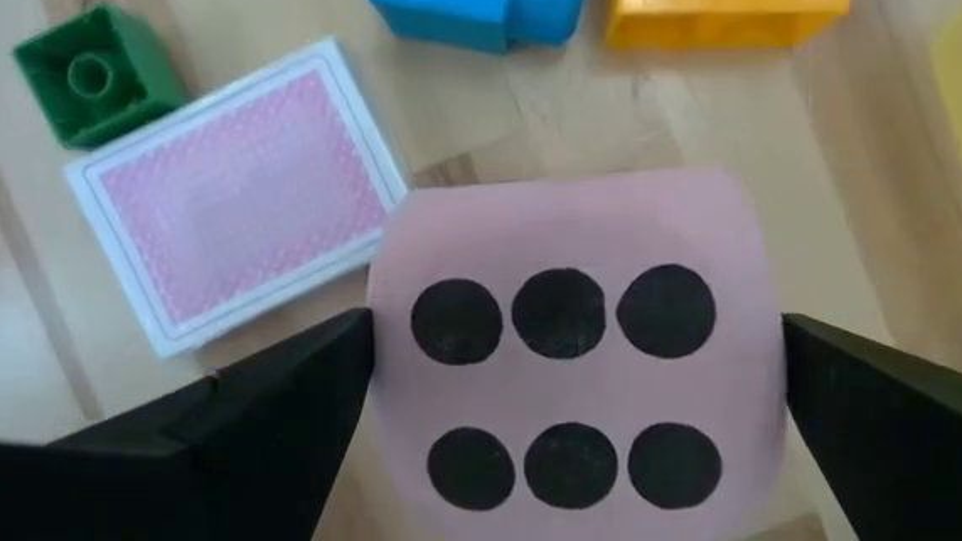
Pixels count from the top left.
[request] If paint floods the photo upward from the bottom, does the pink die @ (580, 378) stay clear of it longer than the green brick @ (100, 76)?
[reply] No
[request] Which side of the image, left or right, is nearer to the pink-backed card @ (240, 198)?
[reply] Left
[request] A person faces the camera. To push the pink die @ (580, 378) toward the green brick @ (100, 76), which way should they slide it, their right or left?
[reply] Right
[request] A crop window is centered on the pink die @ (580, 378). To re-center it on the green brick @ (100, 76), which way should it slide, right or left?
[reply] Left
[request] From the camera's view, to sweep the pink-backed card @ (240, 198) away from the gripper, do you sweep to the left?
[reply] Yes
